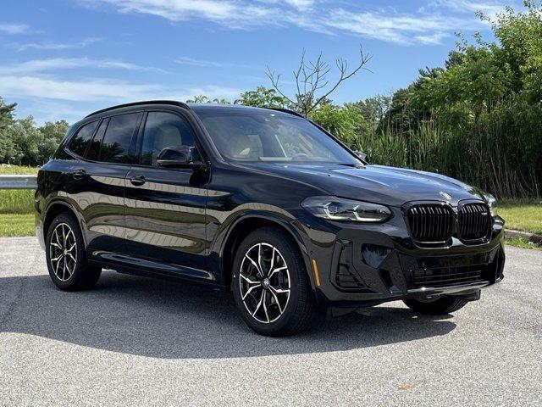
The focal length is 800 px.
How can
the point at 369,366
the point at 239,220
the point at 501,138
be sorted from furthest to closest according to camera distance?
1. the point at 501,138
2. the point at 239,220
3. the point at 369,366

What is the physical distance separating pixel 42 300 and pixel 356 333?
3262mm

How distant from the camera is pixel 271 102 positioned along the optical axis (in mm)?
30672

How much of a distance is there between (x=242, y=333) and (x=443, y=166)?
19095mm

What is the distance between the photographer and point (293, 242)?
19.1ft

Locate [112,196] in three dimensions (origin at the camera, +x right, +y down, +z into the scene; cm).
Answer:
(-149, -7, 748)

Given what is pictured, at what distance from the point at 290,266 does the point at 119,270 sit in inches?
92.5

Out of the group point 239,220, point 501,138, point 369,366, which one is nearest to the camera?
point 369,366

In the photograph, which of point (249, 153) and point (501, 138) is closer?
point (249, 153)

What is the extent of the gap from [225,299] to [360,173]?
2.12 metres

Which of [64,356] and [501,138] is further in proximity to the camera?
[501,138]

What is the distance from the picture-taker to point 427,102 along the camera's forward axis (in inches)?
1109

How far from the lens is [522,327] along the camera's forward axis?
6438 mm

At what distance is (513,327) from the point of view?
6.43m

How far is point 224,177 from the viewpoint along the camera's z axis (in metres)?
6.33

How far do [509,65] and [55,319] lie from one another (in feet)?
88.6

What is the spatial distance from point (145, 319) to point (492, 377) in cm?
309

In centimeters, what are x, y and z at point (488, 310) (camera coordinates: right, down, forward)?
(196, 97, 719)

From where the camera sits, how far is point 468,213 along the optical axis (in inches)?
238

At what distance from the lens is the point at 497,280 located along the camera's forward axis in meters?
6.32

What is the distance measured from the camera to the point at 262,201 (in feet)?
19.4

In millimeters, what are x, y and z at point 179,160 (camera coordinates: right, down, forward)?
(-745, -347, 6465)

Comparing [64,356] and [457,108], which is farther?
[457,108]
